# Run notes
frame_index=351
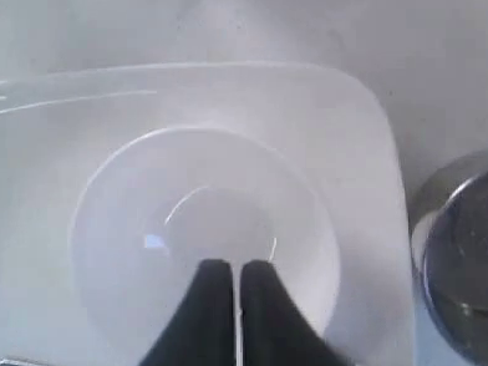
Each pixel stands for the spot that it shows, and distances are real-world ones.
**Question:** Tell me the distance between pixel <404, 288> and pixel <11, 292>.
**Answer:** 20.1 centimeters.

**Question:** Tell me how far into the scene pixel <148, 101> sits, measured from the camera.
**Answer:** 31.0 centimeters.

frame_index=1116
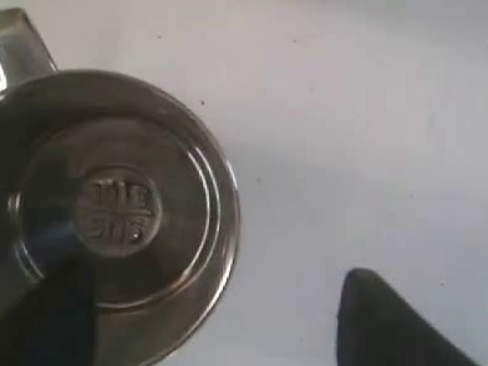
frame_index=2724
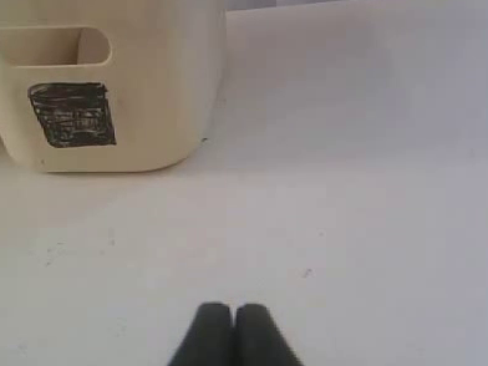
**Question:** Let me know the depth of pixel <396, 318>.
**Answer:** 31.5 centimeters.

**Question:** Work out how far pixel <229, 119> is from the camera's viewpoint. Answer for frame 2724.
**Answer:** 50.2 centimeters.

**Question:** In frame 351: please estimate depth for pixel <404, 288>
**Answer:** 29.3 centimeters.

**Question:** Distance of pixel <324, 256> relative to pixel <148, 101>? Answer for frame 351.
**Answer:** 11.7 centimeters.

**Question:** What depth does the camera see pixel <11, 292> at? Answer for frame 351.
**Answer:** 32.4 centimeters.

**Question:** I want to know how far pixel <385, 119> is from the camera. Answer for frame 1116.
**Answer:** 25.5 centimeters.

